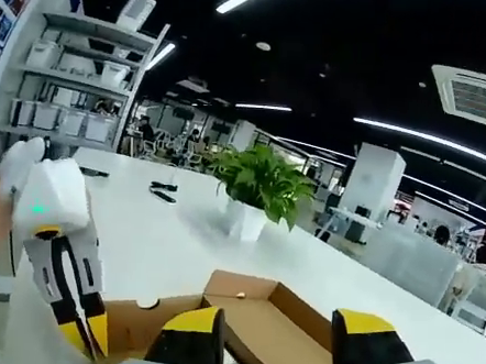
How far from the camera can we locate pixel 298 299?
0.335 metres

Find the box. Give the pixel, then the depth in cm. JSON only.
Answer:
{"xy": [274, 345], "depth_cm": 22.3}

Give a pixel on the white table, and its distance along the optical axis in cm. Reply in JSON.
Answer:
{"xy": [186, 246], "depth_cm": 58.9}

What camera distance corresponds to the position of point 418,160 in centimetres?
442.0

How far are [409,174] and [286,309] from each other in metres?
6.123

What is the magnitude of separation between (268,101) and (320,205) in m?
2.852

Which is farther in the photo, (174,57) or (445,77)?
(174,57)

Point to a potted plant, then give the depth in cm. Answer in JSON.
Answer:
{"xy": [257, 190], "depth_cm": 71.2}

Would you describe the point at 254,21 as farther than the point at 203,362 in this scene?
Yes

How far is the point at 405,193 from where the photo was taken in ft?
16.338

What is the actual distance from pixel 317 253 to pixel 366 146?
5362 mm

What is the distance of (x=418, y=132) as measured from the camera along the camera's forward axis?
10.102ft

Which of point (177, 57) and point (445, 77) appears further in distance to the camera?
point (177, 57)

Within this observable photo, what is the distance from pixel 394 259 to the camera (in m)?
0.864

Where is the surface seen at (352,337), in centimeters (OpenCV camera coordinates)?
(3.9, 5.7, 6.4)

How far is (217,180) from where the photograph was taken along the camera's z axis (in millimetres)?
1855

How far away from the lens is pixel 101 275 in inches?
7.03

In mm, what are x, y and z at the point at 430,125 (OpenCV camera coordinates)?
(2884, -994, 2694)

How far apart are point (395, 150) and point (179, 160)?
17.296 ft

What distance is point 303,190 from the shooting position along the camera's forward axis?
0.735 m
